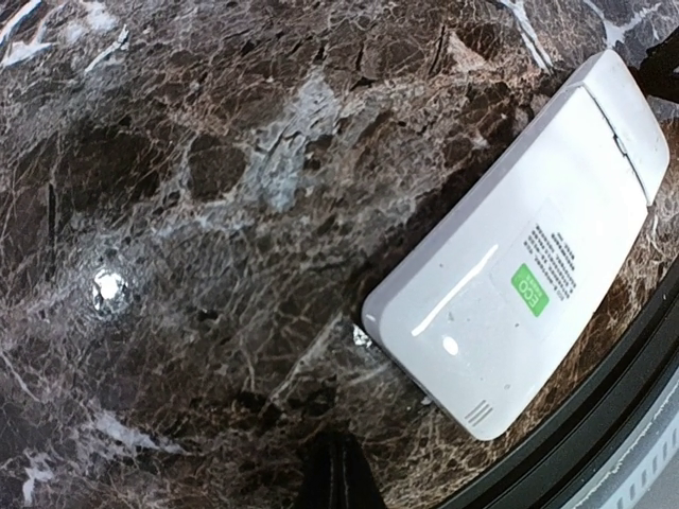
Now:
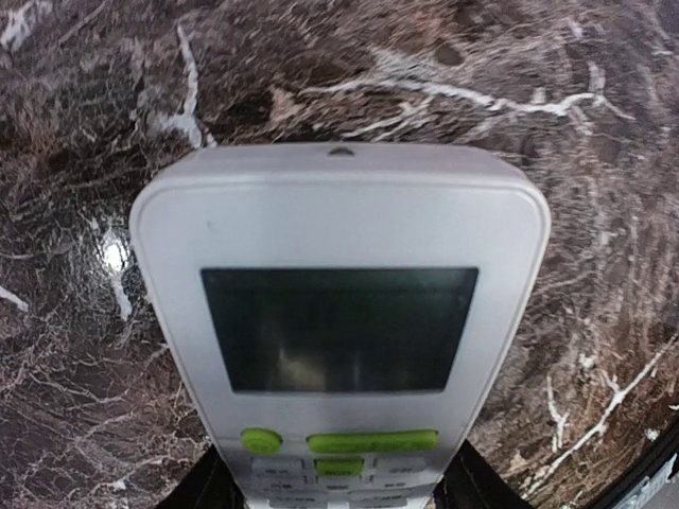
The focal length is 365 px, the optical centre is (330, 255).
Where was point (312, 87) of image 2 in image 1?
out of view
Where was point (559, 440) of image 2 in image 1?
[538, 46]
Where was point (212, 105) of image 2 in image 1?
out of view
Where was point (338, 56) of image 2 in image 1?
out of view
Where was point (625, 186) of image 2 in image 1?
out of view
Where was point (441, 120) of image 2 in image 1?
out of view
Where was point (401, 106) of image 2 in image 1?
out of view
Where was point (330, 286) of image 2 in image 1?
moved
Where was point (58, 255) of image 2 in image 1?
out of view
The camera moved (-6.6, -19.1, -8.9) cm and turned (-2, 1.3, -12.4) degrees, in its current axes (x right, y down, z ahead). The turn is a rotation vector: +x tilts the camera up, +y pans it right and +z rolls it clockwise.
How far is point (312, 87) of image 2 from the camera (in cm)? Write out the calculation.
Match in image 1: out of view, so can't triangulate
Depth by eye ≈ 14.2 cm
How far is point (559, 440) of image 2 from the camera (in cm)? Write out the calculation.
Match in image 1: (538, 46)
Lens distortion: too large to triangulate
Depth by eye ≈ 19.4 cm
